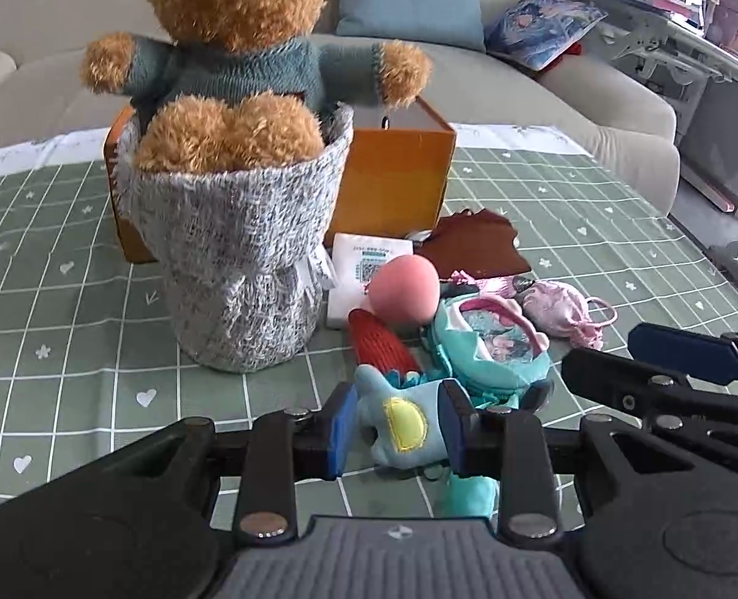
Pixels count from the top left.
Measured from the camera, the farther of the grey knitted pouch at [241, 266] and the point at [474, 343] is the point at [474, 343].
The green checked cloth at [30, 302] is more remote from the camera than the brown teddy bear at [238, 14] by 117 mm.
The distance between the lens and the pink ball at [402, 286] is 320 mm.
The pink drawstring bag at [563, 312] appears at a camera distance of 352 mm.
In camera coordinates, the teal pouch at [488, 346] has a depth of 324 mm.
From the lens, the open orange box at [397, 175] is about 379 mm away.
